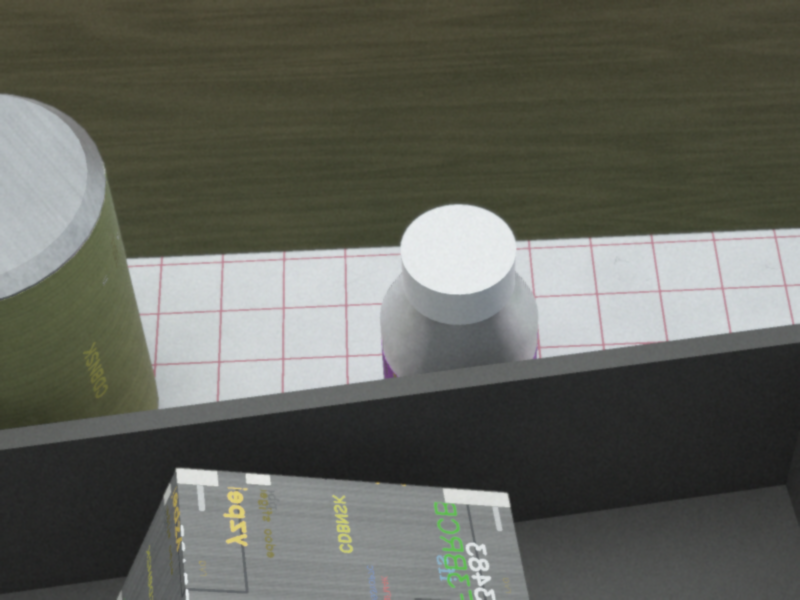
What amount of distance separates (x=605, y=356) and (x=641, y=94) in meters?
0.590

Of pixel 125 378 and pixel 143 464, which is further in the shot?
pixel 125 378

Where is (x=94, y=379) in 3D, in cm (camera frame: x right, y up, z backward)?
(-8.4, -2.2, -49.6)

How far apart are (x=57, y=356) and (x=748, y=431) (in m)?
0.190

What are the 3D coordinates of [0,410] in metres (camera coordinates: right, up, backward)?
(-0.107, -0.030, -0.485)

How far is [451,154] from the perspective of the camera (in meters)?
1.076

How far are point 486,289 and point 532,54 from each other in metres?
0.567

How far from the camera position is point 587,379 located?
473 millimetres

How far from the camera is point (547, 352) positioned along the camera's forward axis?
1.856 ft

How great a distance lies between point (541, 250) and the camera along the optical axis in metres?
0.591

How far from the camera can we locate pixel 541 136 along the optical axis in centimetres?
106.6

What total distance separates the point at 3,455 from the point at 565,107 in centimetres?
63.5

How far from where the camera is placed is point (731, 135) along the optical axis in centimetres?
107.0

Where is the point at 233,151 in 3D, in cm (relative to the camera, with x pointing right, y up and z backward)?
(-9.8, 8.7, -106.7)

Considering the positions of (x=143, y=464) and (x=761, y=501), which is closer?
(x=143, y=464)

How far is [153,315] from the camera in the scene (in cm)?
58.0

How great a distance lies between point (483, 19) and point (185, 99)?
177 millimetres

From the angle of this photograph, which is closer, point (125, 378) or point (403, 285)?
point (403, 285)

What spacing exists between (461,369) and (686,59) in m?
0.587

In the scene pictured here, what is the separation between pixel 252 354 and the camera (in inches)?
22.40

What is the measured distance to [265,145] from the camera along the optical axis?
1064mm
